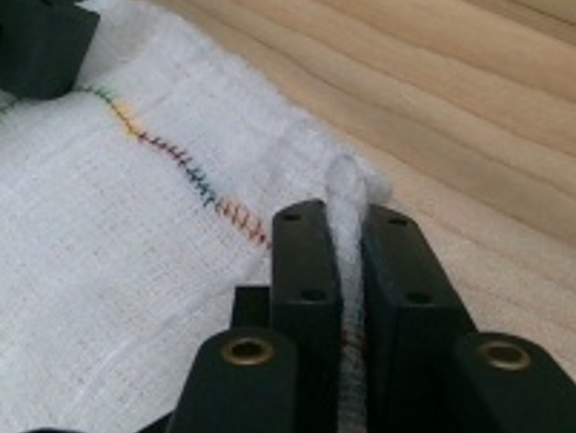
1. From the camera's viewpoint, is the surface at [485, 213] closer in than the surface at [416, 391]?
no
2. How far does the camera sit from the surface at [528, 230]? A rough figure will do.
12 cm
3. Depth reading at the surface at [302, 139]? A rough figure will do.
12 cm
4. closest to cam between the surface at [44, 374] and the surface at [75, 139]?
the surface at [44, 374]
5. The surface at [330, 187] — depth? A rough figure will do.
11 cm
